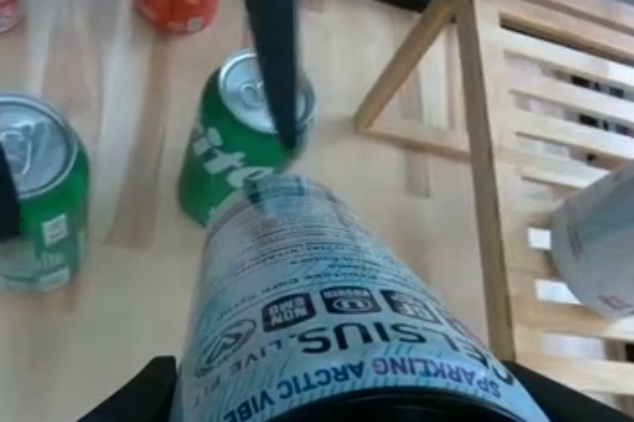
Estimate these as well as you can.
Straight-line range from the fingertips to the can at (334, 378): five centimetres.
